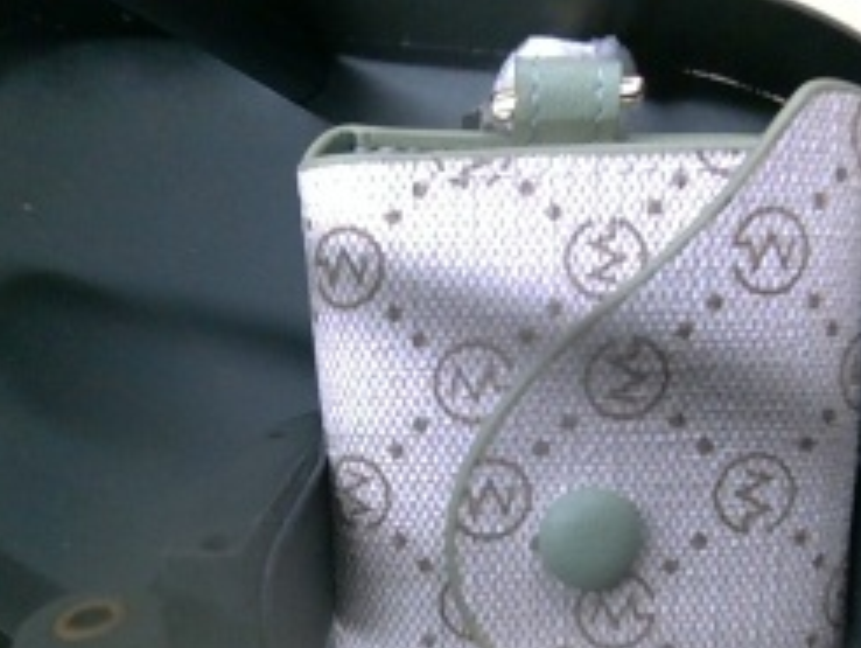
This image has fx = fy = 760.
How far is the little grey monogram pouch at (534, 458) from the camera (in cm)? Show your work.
True size ~ 5.6 cm
Endpoints: (330, 458), (855, 458)
Size in pixels = 855 - 330 = 525 px
Distance from the camera = focal length * true size / size in pixels = 760 * 5.6 / 525 = 8.1 cm
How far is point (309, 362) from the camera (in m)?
0.148
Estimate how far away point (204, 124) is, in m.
0.162
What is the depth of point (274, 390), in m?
0.151
